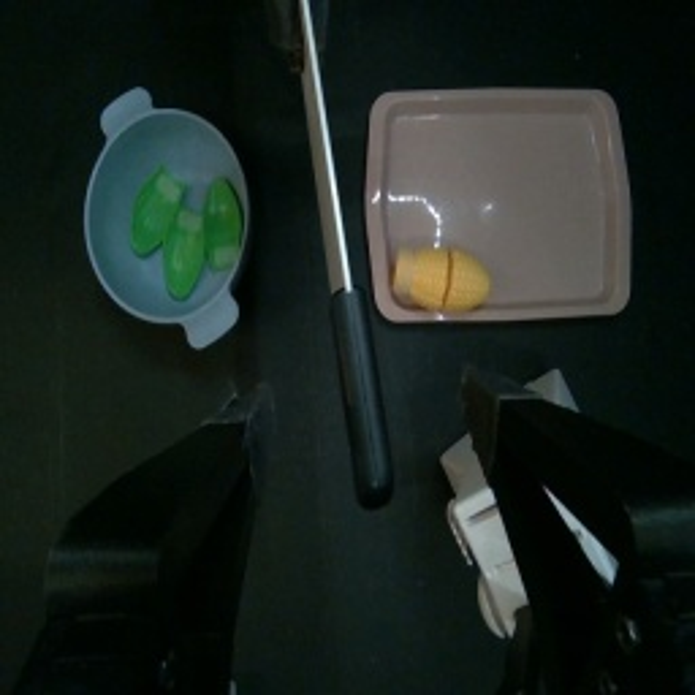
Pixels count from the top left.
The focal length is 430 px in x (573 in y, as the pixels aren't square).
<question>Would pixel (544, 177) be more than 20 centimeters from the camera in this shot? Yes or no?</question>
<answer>Yes</answer>
